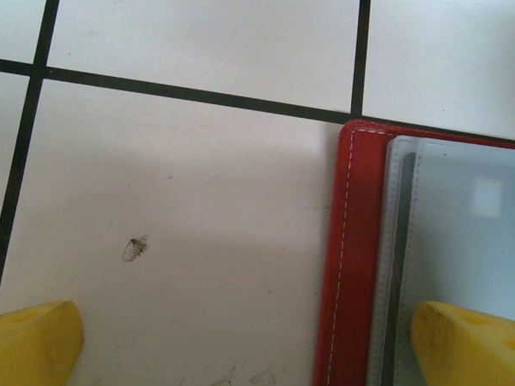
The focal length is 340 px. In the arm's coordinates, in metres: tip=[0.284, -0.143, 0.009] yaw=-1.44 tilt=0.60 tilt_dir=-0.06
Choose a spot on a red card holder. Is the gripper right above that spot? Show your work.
Red card holder: pixel (353, 254)
Going straight down, the gripper lands at: (242, 313)
Gap right in the picture ≈ 0.032 m
Gap up in the picture ≈ 0.017 m
Picture right, in the arm's axes = (cos(yaw), sin(yaw)) = (cos(-1.44), sin(-1.44)) = (0.130, -0.991)
Picture up, in the arm's axes = (-sin(yaw), cos(yaw)) = (0.991, 0.130)
Move = gap right × picture right + gap up × picture up = 0.032 × (0.130, -0.991) + 0.017 × (0.991, 0.130) = (0.021, -0.030) m
Goal = tip + move = (0.284, -0.143) + (0.021, -0.030) = (0.305, -0.173) m
Length of the move = √(0.021² + (-0.030)²) = 0.037 m
Lined up (within 0.02 m)? 0.037 ≥ 0.02, so no
